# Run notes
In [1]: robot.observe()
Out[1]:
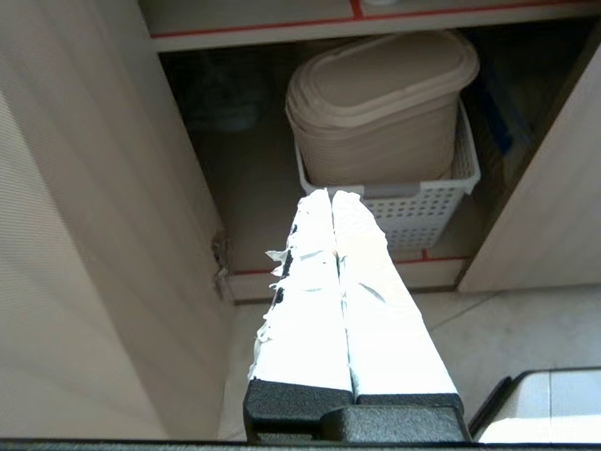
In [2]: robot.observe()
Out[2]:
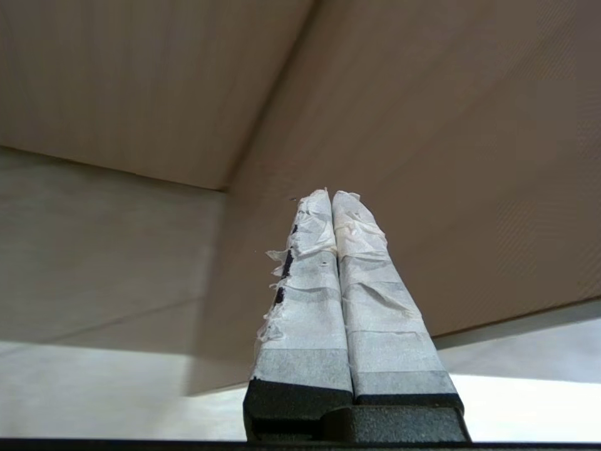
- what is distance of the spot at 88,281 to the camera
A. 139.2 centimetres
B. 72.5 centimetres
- B
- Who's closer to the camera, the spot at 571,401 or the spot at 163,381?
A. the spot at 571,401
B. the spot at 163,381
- B
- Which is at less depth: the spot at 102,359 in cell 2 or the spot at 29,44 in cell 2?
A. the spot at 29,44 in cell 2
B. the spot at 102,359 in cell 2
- A
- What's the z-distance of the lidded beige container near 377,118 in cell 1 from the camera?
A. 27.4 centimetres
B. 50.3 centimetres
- B
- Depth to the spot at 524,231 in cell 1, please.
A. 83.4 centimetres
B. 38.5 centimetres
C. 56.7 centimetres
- C
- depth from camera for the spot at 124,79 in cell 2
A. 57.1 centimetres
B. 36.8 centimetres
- A
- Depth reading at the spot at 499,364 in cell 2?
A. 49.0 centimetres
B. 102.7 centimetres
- B
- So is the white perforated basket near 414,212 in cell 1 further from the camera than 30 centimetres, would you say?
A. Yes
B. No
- A
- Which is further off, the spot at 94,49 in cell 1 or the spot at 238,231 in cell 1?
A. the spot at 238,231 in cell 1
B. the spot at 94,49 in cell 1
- A
